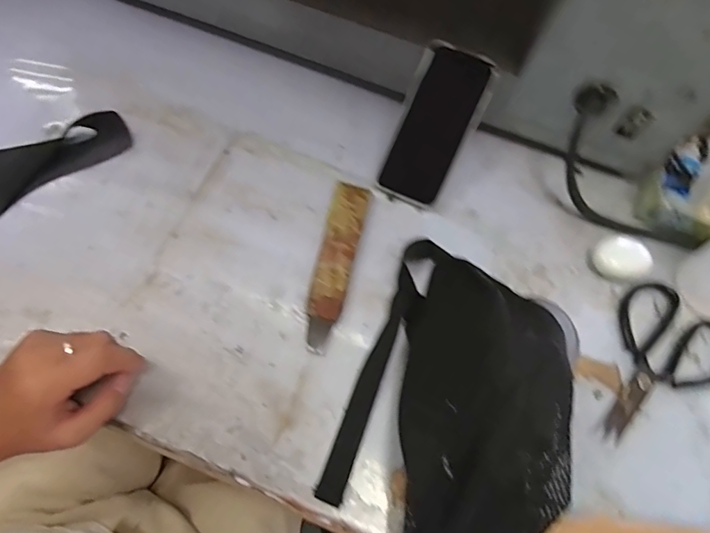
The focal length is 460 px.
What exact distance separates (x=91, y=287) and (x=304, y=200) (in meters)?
0.231

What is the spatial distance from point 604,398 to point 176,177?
485 mm

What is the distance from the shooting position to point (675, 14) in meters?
0.402

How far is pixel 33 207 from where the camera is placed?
466mm

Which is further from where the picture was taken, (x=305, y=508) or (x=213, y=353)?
(x=213, y=353)

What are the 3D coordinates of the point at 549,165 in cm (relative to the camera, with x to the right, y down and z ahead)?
(23.1, -12.0, 56.3)

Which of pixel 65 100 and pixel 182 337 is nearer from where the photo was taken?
pixel 182 337

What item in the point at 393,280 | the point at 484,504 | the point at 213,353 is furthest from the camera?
the point at 393,280

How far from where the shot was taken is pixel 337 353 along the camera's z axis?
436mm

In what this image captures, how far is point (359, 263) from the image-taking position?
47.5cm

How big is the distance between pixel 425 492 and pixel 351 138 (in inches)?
15.08

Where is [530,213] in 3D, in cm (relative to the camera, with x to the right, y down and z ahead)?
(19.7, -5.9, 53.2)

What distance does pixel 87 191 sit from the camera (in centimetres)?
48.1

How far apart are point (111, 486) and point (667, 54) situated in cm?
72.6

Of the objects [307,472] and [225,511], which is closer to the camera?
[307,472]

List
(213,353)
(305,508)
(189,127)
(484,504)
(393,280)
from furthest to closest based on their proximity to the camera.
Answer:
(189,127) → (393,280) → (213,353) → (305,508) → (484,504)

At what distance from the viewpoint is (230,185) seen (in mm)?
494

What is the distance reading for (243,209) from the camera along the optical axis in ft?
1.600

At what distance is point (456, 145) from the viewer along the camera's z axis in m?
0.507

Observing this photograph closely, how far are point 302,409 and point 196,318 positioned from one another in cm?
13.3

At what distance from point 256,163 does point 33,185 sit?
23.4 cm

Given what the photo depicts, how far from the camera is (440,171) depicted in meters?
0.512

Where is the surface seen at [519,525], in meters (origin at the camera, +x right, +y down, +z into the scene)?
(0.118, 0.187, 0.339)
